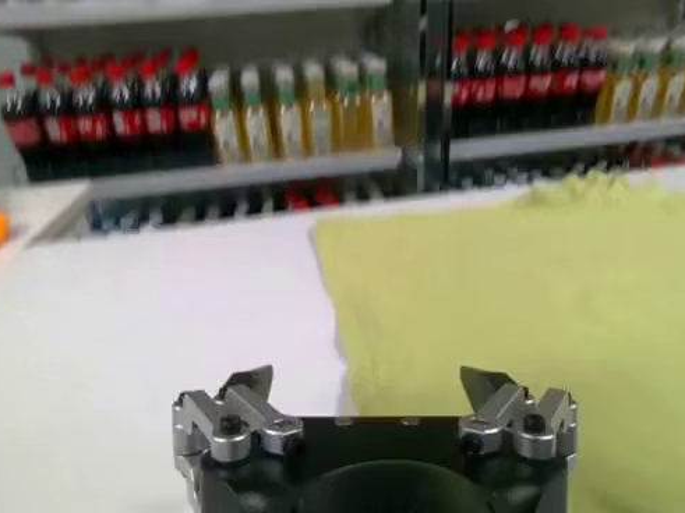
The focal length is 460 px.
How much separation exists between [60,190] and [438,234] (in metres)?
0.497

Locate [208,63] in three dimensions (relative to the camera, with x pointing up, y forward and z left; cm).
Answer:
(41.5, 99.1, 28.8)

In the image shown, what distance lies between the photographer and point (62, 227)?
1.781 feet

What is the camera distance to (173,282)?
0.402 m

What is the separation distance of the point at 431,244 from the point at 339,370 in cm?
18.2

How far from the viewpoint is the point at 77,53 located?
3.113 feet

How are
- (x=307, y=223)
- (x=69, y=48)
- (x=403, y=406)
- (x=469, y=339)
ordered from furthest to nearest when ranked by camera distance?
(x=69, y=48) → (x=307, y=223) → (x=469, y=339) → (x=403, y=406)

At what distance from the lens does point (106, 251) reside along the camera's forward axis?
45.3 cm

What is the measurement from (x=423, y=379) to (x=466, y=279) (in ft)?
0.405

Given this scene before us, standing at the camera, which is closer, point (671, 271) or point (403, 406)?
point (403, 406)

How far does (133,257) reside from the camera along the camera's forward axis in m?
0.443

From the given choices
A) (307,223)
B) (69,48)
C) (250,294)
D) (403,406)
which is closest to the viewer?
(403,406)

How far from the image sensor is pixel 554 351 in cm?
31.0

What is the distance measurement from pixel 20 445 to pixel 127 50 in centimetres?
92.1

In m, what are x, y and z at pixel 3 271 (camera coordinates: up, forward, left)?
(-0.014, 0.431, 0.322)

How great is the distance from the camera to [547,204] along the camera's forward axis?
50.5cm

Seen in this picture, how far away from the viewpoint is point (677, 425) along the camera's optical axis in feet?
0.844

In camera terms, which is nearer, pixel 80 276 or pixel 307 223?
pixel 80 276

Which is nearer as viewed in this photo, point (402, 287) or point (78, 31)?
point (402, 287)

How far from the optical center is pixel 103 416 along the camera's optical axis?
0.278m

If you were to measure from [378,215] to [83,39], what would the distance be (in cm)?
83.8

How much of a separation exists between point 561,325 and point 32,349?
1.273ft

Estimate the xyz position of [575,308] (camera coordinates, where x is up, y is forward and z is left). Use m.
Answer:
(-0.040, 0.349, -0.177)
